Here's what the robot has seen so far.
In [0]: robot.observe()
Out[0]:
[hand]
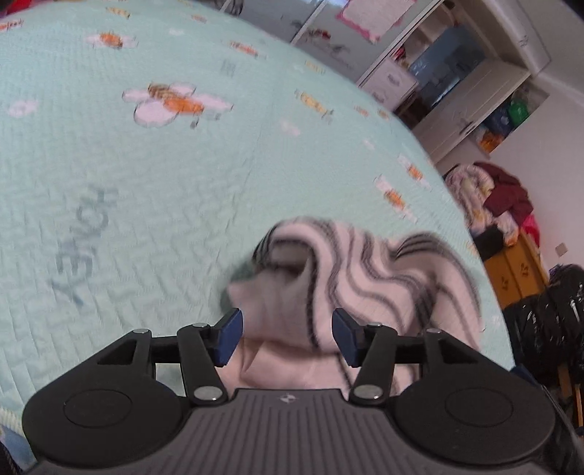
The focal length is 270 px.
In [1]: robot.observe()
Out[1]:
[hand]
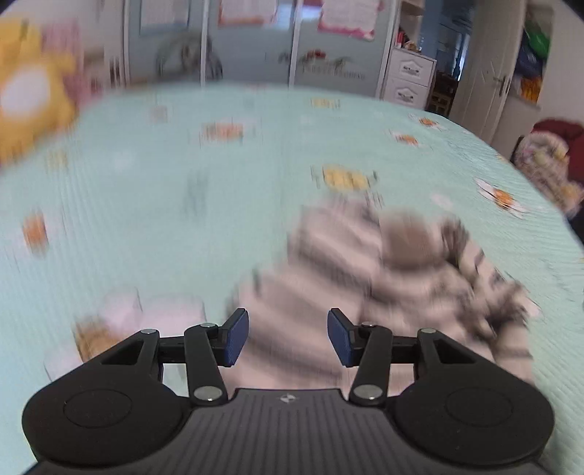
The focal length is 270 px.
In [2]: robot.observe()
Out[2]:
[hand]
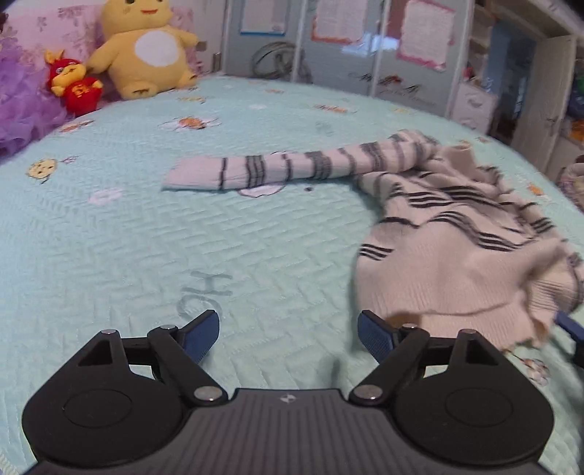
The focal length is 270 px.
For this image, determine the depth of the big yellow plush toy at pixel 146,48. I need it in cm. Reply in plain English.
Approximately 77.2 cm.
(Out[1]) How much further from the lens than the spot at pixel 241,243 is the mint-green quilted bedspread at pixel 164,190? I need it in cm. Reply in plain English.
The gap is 7.3 cm.
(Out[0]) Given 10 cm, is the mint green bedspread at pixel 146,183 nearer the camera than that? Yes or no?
No
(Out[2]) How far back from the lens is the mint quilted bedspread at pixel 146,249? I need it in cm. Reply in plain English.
Approximately 23.3 cm.
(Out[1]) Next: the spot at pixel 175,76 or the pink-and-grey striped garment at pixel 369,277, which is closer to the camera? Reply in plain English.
the pink-and-grey striped garment at pixel 369,277
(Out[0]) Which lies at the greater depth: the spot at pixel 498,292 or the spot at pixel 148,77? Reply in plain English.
The farther one is the spot at pixel 498,292.
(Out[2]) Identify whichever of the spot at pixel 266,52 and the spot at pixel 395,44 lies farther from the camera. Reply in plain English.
The spot at pixel 266,52, by depth.
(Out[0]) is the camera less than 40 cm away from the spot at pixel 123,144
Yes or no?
Yes
